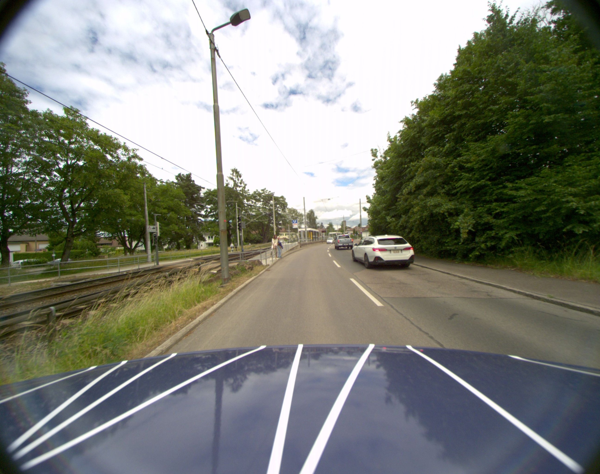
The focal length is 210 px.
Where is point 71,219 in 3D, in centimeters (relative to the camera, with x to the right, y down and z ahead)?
(-2003, -169, 1835)

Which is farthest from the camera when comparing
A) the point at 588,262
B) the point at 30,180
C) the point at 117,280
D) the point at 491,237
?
the point at 30,180

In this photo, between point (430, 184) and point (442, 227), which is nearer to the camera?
point (442, 227)

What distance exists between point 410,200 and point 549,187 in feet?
20.1

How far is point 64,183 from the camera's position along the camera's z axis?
1577cm

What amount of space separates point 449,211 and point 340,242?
14.6m

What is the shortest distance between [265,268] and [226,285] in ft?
13.6

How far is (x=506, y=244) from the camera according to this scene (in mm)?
7405

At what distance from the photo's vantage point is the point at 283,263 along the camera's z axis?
1385 centimetres

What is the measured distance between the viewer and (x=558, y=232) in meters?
6.29

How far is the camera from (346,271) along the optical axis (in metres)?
9.76

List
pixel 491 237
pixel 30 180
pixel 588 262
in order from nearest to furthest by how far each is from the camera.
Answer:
pixel 588 262, pixel 491 237, pixel 30 180

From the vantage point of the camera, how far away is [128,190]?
65.5 ft

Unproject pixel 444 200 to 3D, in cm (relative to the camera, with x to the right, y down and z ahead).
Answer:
(657, -178, 969)

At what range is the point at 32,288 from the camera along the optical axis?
407 inches

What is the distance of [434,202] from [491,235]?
2598mm

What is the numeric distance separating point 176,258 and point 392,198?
23.5 metres

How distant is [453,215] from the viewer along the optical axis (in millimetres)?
9096

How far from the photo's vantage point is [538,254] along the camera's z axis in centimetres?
710

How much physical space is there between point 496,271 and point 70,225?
3276cm

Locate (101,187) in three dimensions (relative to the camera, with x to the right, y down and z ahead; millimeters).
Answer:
(-18092, -4674, 19037)

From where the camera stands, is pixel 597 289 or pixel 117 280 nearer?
pixel 597 289

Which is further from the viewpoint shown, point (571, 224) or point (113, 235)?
point (113, 235)
